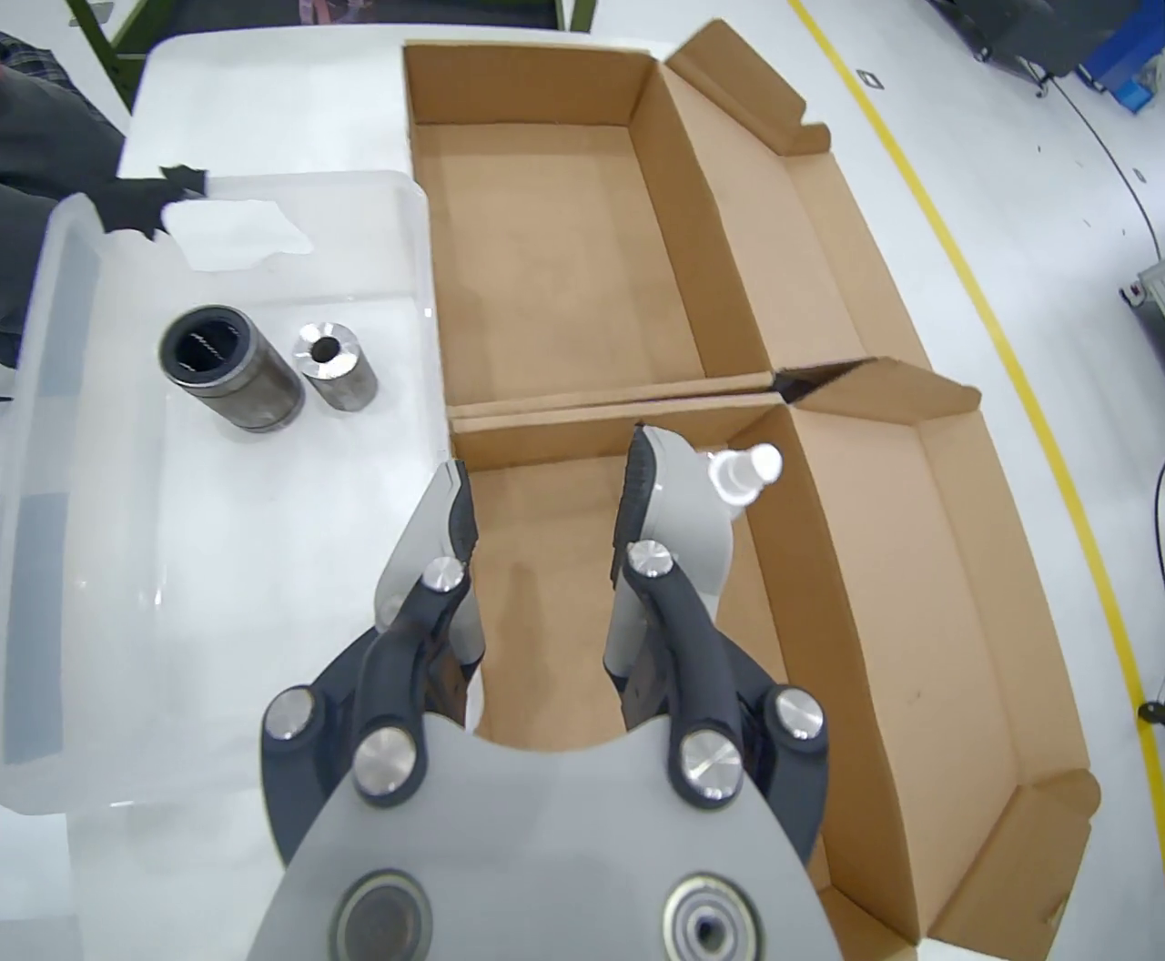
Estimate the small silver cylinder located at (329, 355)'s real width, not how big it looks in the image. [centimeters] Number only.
3.6
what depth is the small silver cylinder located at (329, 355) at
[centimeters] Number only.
26.8
